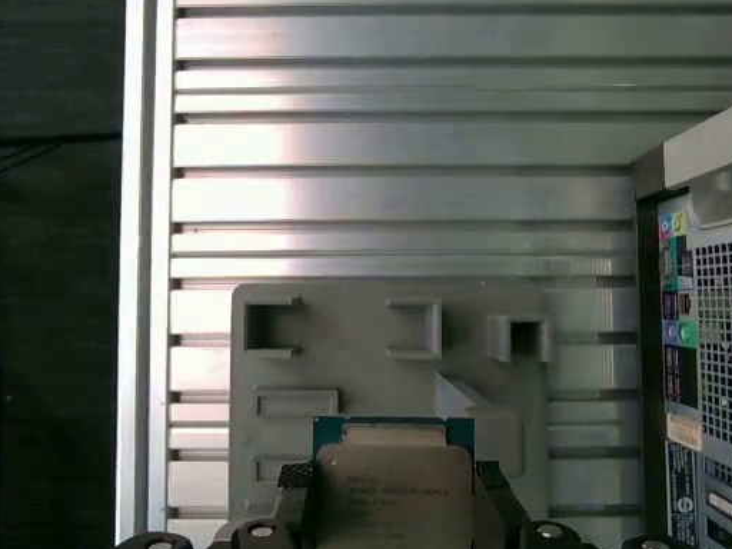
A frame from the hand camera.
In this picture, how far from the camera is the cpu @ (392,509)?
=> 153 millimeters
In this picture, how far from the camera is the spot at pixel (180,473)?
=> 394 millimeters
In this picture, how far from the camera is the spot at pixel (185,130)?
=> 406 millimeters
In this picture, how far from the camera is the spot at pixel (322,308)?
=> 394 millimeters
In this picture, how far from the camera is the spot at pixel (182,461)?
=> 396 millimeters
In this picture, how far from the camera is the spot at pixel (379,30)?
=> 410 millimeters
